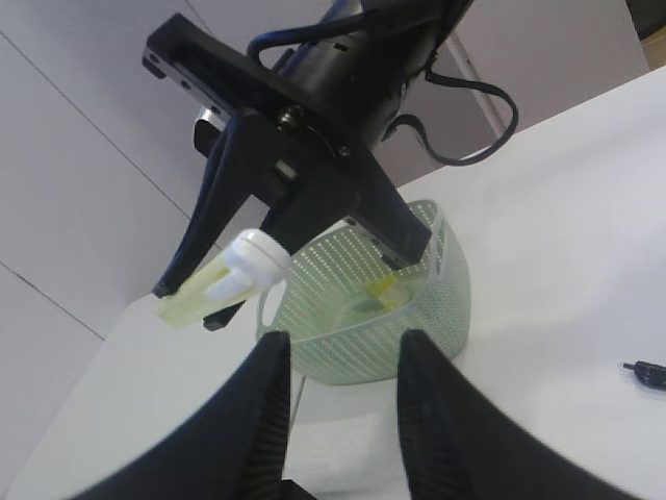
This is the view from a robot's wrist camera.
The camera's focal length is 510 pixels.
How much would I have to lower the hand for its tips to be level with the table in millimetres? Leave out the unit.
275

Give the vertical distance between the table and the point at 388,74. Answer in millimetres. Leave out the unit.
268

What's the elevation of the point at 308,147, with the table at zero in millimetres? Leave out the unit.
276

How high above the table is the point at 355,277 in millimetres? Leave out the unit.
25

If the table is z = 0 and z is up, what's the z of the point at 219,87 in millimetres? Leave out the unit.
319

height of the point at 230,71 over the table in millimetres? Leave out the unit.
322

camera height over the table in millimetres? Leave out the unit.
354

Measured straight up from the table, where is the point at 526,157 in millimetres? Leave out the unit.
0

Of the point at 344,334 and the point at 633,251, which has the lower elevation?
point at 633,251

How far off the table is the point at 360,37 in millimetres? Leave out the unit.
291

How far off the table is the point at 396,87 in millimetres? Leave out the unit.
259

